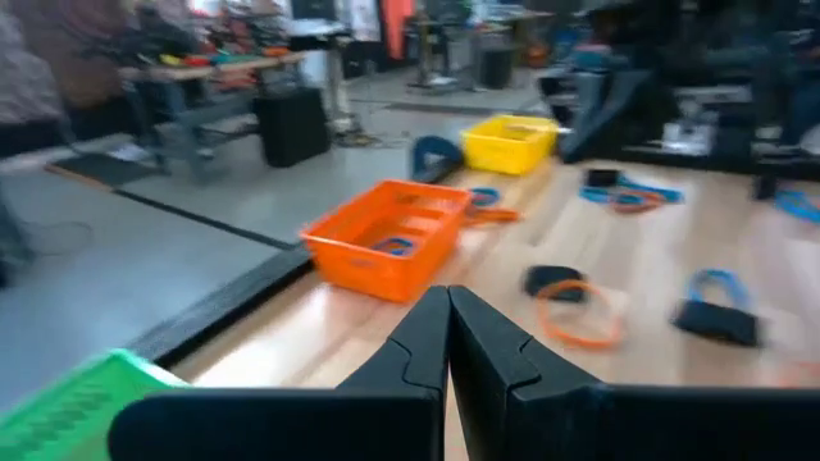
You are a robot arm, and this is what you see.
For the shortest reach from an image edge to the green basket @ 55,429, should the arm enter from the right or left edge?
Left.
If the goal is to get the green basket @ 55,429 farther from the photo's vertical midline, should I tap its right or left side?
Right.
